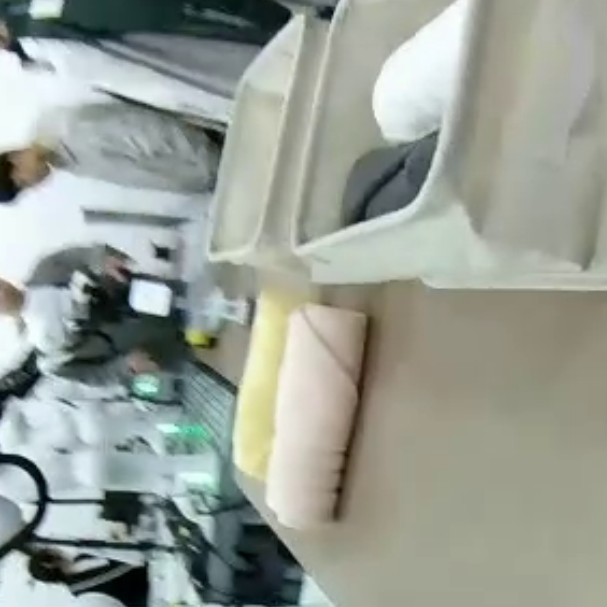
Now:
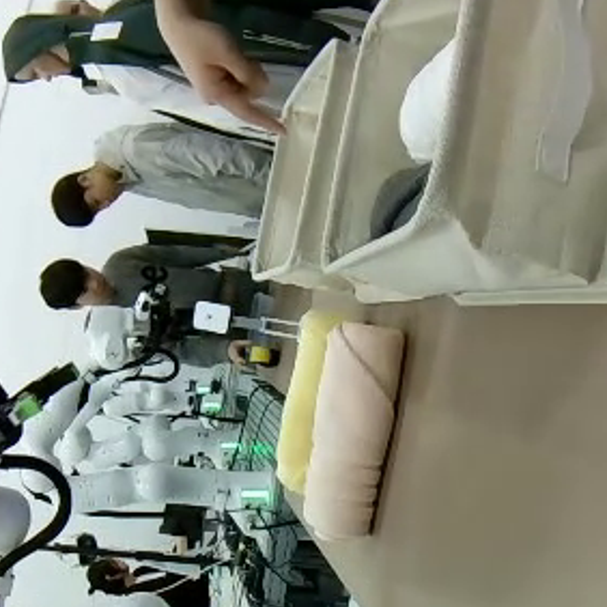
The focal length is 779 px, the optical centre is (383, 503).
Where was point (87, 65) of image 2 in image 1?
[24, 40]
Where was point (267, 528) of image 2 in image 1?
[212, 513]
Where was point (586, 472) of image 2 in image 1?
[577, 460]
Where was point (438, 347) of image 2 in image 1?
[405, 330]
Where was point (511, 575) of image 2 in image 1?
[496, 563]
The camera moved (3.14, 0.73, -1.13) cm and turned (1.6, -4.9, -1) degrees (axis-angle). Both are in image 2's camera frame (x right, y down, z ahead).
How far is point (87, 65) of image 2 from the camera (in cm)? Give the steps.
Same point in image 1: (24, 40)
Lens distortion: too large to triangulate
Depth by eye ~ 190.9 cm
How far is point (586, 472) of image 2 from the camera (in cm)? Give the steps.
Same point in image 1: (577, 460)
Lens distortion: small
With the camera's turn undone = (577, 460) rotated by (-1.6, 4.9, 1) degrees = (650, 485)
Shift in x = 650 - 586 = 64 px
Pixels from centre = 650 - 383 = 267 px
Depth = (focal length * move right - pixels from centre * move ahead) / shift = (779 * 3.14 - 267 * (-1.13)) / 64 = (2446.06 - (-301.71)) / 64 = 2747.77 / 64 = 42.9 cm
